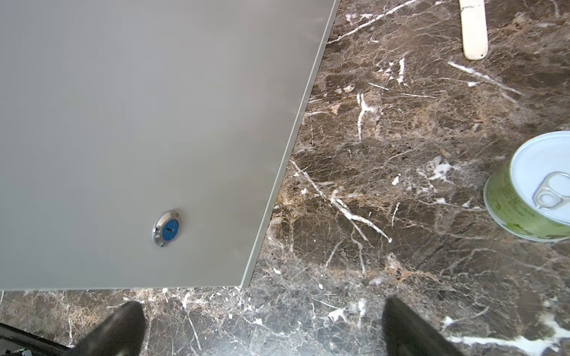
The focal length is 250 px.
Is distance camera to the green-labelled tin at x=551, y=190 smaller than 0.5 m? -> Yes
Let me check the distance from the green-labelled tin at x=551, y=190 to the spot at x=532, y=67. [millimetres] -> That's roughly 173 mm.
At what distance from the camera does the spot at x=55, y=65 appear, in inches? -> 4.1 in from the camera.
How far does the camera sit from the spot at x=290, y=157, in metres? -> It's about 0.371 m away.
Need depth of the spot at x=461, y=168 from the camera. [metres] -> Roughly 0.298 m.
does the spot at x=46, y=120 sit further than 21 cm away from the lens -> No
